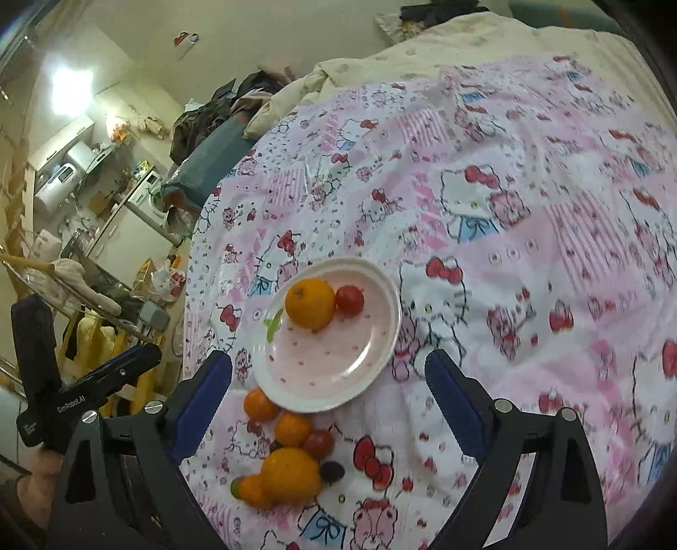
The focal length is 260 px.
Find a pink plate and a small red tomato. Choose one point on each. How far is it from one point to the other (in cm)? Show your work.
Pink plate: at (306, 371), depth ≈ 30.0 cm
Small red tomato: at (349, 296), depth ≈ 30.0 cm
Offset in the image plane ≈ 10.3 cm
Depth offset = 30.0 − 30.0 = 0.0 cm
Straight-line distance = √(offset in the image plane² + depth offset²) = √(10.3² + 0.0²) = 10.3 cm
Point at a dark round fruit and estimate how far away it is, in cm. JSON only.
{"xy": [332, 472], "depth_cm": 20.4}
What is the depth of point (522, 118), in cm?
27.2
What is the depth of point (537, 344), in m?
0.178
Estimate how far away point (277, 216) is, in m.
0.516
